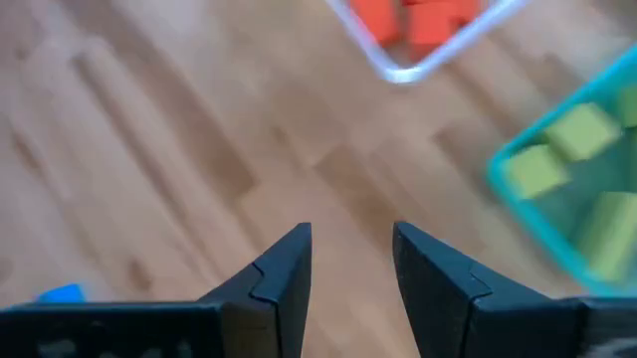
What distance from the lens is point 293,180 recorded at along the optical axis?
289 mm

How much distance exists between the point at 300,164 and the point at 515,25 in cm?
21.2

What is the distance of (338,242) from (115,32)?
30.2 centimetres

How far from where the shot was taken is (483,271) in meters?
0.069

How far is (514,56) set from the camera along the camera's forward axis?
0.261m

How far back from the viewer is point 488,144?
264 millimetres

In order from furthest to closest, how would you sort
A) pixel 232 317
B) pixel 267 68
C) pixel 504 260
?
pixel 267 68
pixel 504 260
pixel 232 317

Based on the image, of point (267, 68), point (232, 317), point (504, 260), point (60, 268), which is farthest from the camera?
point (60, 268)

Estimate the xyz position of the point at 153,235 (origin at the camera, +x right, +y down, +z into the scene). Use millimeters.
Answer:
(-165, 54, 309)

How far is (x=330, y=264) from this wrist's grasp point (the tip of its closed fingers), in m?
0.181

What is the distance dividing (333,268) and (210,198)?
0.131 metres

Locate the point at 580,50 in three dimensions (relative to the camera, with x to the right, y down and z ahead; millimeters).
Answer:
(199, -101, 248)

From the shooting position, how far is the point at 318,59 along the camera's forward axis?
0.287 meters

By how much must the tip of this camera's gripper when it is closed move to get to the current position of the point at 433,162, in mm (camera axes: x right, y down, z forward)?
(81, -33, 161)

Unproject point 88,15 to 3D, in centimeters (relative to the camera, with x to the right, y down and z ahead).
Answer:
(-24.2, -16.7, 32.5)

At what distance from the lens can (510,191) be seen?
0.225 m

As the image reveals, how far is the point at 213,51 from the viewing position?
0.992ft

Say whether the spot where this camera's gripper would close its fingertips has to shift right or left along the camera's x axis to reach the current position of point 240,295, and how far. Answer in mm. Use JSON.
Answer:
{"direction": "left", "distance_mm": 26}

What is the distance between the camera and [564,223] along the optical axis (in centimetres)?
24.7

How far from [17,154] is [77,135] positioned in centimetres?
7.5

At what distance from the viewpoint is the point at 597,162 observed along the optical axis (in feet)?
0.797

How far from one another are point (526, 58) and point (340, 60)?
151 millimetres

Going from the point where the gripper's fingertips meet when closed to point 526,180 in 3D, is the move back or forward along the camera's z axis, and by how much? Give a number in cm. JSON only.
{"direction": "forward", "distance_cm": 11.3}

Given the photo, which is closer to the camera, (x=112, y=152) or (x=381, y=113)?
(x=381, y=113)

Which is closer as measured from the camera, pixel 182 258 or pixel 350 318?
pixel 350 318

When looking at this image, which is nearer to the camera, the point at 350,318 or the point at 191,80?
the point at 350,318

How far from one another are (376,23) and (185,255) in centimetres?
26.6
